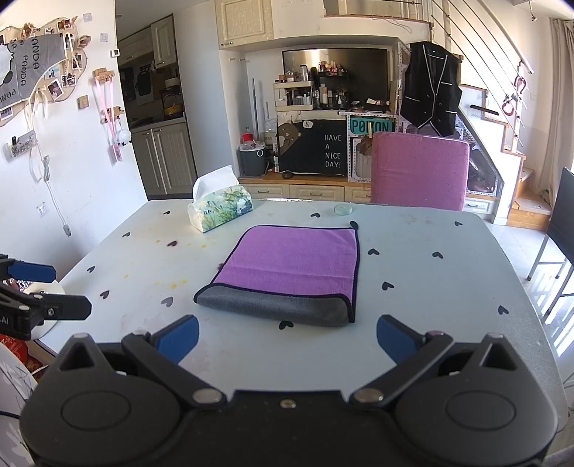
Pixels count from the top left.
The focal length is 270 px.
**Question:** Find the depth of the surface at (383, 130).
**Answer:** About 195.9 cm

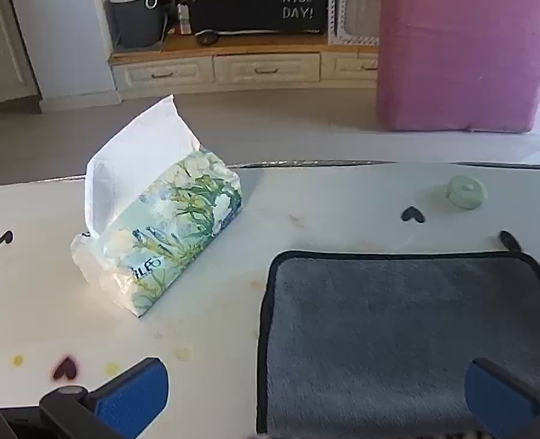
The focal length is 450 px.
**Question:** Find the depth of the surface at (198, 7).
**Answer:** About 186.1 cm

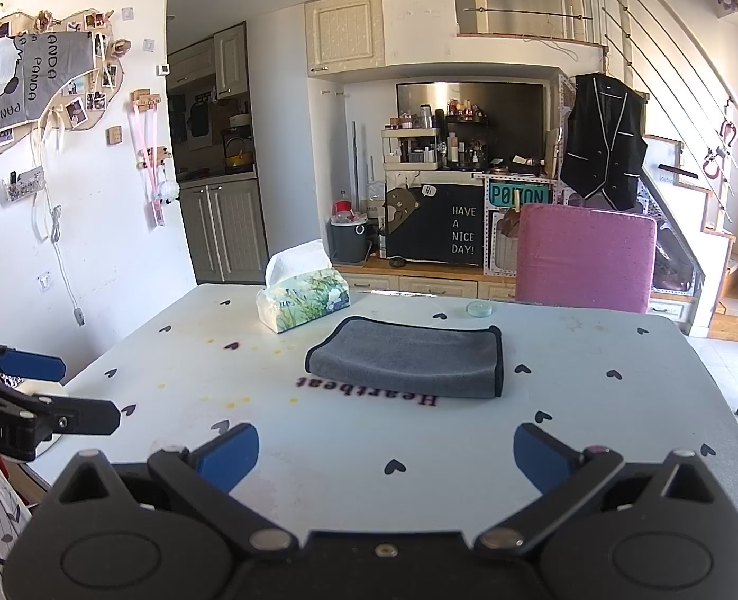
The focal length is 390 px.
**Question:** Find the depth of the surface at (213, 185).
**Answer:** About 256.8 cm

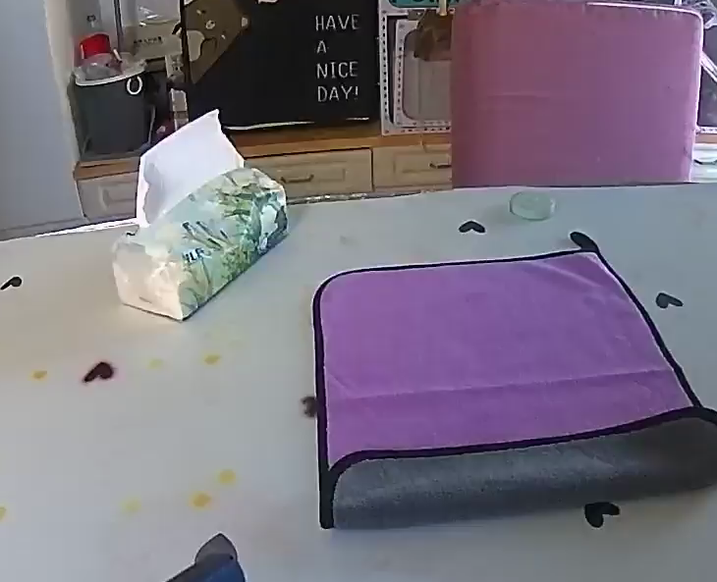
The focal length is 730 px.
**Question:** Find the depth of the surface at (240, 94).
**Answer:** About 226.8 cm

